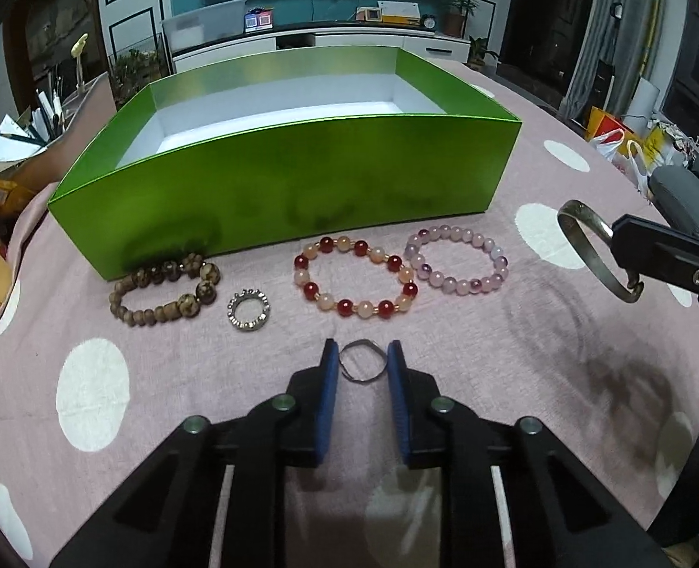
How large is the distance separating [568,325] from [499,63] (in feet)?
10.109

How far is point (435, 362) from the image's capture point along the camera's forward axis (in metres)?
0.129

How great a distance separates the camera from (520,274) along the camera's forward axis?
15.8cm

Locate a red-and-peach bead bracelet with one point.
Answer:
(354, 277)

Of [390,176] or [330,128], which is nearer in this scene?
[330,128]

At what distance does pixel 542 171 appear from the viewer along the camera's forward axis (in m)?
0.231

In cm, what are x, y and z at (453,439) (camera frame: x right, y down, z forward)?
(2.6, 4.0, 6.4)

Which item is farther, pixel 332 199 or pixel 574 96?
pixel 574 96

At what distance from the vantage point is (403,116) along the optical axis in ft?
0.379

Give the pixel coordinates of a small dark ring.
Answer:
[362,366]

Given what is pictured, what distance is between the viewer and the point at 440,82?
19.1 centimetres

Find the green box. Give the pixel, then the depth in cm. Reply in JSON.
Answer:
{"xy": [285, 186], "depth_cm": 13.5}

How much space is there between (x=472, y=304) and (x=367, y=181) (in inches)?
3.35

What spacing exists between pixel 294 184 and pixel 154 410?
132mm

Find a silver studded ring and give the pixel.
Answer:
(248,310)

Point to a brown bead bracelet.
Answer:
(164,289)

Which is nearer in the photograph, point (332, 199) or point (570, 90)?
point (332, 199)

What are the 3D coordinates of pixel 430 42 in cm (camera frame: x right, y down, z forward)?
(54.2, -166.4, 145.5)

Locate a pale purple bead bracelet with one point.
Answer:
(459, 260)

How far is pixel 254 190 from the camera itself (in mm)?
132

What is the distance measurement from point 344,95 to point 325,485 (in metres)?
0.339

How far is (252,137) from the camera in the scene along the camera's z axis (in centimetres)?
10.8

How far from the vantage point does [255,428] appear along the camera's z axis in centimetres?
7.0
